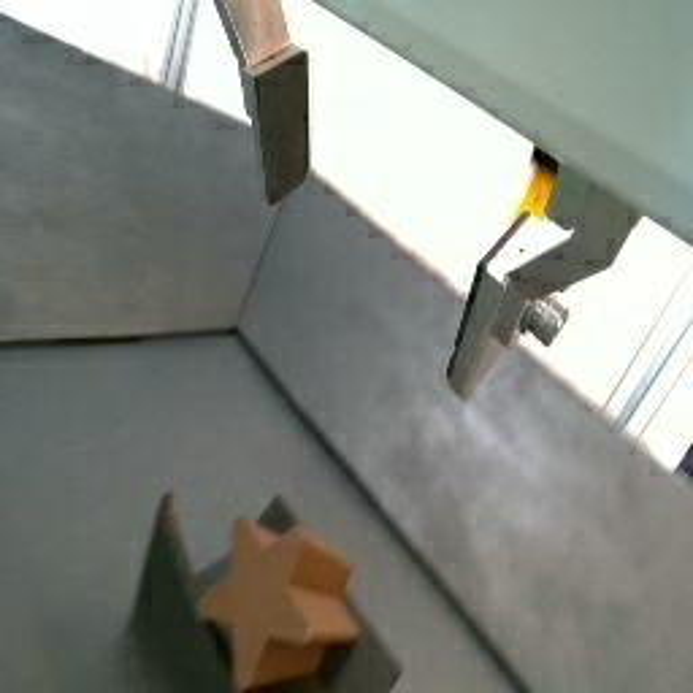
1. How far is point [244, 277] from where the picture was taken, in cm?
About 52.2 cm.
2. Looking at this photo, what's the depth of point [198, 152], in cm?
Approximately 48.4 cm.
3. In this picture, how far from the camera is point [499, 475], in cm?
Looks like 39.7 cm.
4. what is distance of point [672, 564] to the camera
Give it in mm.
Point [672, 564] sits about 352 mm away.
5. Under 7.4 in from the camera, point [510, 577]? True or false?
False.
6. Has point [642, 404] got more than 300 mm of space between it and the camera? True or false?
True.
